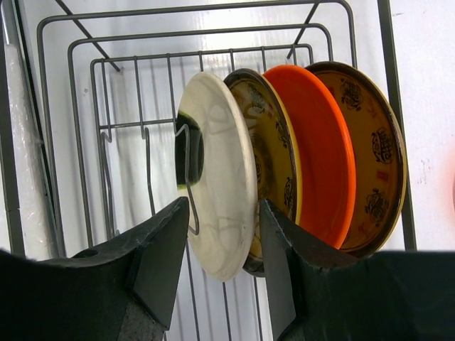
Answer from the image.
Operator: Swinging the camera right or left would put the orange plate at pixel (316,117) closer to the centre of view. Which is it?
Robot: right
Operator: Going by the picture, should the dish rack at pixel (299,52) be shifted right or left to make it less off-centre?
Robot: left
